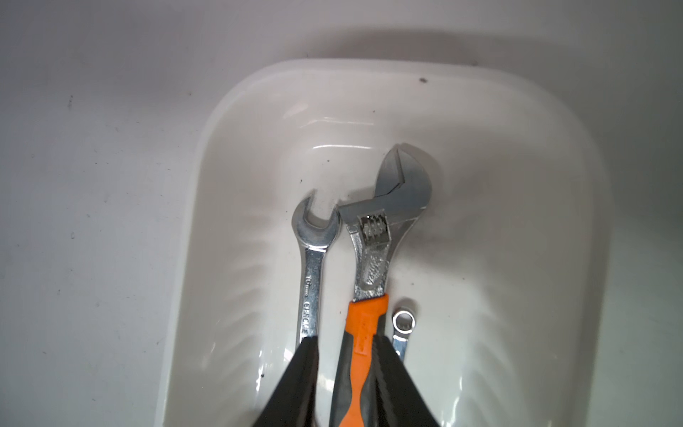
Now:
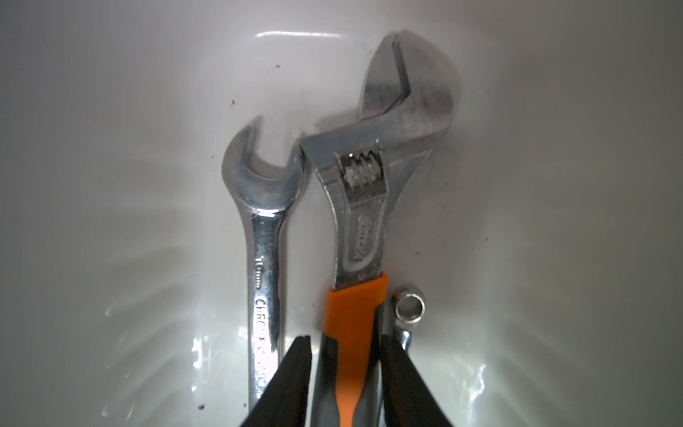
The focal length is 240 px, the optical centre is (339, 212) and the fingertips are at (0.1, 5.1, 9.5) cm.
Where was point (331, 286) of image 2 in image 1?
[351, 299]
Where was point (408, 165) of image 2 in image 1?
[403, 226]
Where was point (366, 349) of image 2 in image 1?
[371, 344]
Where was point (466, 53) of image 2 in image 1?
[447, 156]
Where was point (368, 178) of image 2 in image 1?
[377, 231]
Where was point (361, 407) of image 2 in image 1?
[366, 386]
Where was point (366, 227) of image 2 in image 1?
[376, 262]
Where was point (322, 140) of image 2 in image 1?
[350, 207]
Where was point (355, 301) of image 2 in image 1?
[365, 311]
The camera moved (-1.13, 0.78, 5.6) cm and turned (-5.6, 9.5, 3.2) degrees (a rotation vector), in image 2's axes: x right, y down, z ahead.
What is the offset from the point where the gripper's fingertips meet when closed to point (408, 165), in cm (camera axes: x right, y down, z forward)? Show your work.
In image 1: (403, 226)
Lens distortion: small
Without the rotation = (403, 226) rotated by (5.6, -9.5, -3.2) degrees = (362, 200)
Shift in x = 362 - 408 = -46 px
Pixels from centre = 362 - 339 = 23 px
Depth = (focal length * move right - pixels from centre * move ahead) / shift = (240 * (-1.13) - 23 * 5.6) / (-46) = (-271.2 - 128.8) / (-46) = -400 / (-46) = 8.7 cm
Right of the camera = (x - centre x) * depth / focal length = (408 - 339) * 8.7 / 240 = 2.5 cm
Down from the camera = (y - centre y) * depth / focal length = (165 - 212) * 8.7 / 240 = -1.7 cm
From the fingertips = (right, down, depth) - fingertips = (2.5, -1.7, 8.7) - (0.1, 5.1, 9.5) = (2.4, -6.8, -0.8) cm
Between the fingers? no
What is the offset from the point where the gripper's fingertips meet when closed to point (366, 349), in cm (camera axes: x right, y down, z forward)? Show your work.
In image 1: (371, 344)
Lens distortion: small, but non-square pixels can throw off triangulation
Estimated depth ≈ 9.5 cm
Right of the camera ≈ 1.0 cm
Down from the camera ≈ 5.1 cm
From the fingertips = (right, down, depth) - fingertips = (1.0, 5.1, 9.5) - (0.1, 5.1, 9.5) = (0.9, 0.0, 0.0) cm
Between the fingers? yes
